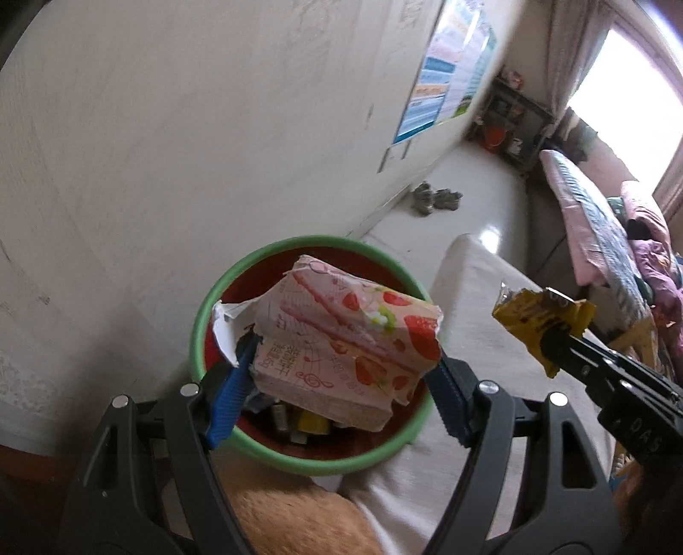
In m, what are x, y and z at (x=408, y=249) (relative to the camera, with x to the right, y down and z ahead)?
(0.268, -0.076, 1.001)

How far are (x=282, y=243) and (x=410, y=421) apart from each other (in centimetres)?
22.4

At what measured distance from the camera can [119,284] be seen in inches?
8.73

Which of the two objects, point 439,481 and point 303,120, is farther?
point 303,120

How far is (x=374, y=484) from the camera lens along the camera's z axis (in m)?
0.18

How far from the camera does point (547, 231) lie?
1013 millimetres

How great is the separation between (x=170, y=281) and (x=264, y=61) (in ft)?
0.98

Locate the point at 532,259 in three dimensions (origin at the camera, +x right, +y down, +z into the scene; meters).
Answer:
(0.952, -0.046, 1.045)

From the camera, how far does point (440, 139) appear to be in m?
1.16

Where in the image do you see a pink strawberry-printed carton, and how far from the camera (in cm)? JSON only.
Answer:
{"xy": [342, 342], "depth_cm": 10.6}

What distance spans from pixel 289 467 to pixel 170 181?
28.2 cm

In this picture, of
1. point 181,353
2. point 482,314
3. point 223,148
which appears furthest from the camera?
point 181,353

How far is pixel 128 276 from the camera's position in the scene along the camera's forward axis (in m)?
0.23

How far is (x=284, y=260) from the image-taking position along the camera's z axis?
0.30 meters

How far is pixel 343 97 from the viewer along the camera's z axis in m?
0.36

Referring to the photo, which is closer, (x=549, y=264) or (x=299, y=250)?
(x=299, y=250)

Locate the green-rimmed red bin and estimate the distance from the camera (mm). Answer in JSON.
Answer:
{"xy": [239, 273], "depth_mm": 262}

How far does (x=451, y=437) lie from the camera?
21.6 cm

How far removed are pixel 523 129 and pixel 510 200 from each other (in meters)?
1.13
